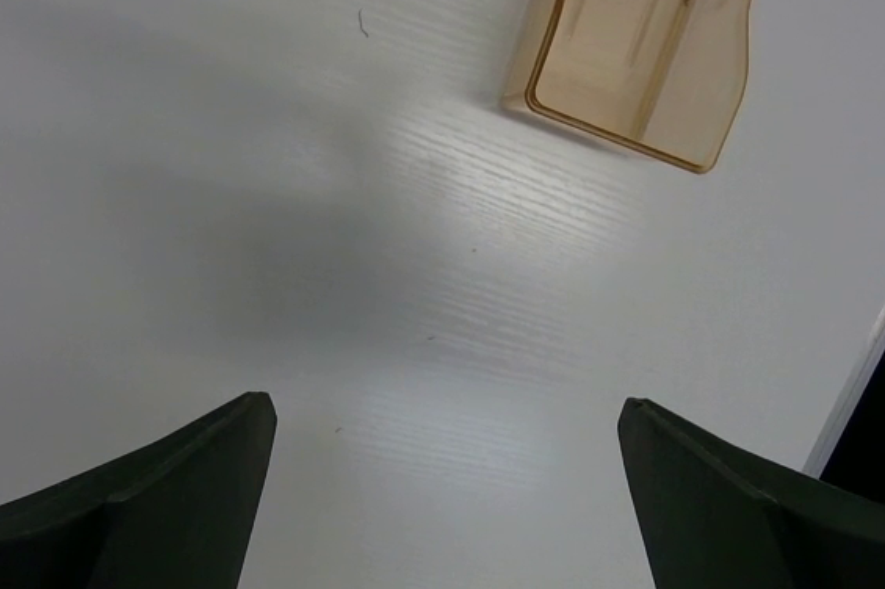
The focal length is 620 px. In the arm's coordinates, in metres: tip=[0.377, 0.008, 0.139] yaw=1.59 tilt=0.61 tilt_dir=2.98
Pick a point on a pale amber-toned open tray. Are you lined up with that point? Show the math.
Pale amber-toned open tray: pixel (641, 49)
Going straight down, the gripper lands at: (403, 287)
Error right in the picture ≈ 0.112 m
Error up in the picture ≈ 0.109 m
Picture right, in the arm's axes = (cos(yaw), sin(yaw)) = (cos(1.59), sin(1.59)) = (-0.019, 1.000)
Picture up, in the arm's axes = (-sin(yaw), cos(yaw)) = (-1.000, -0.019)
Move = error right · picture right + error up · picture up = 0.112 · (-0.019, 1.000) + 0.109 · (-1.000, -0.019) = (-0.111, 0.110) m
Goal = tip + move = (0.377, 0.008) + (-0.111, 0.110) = (0.266, 0.118) m
Distance to move = √((-0.111)² + 0.110²) = 0.156 m
Lined up (within 0.02 m)? 0.156 ≥ 0.02, so no
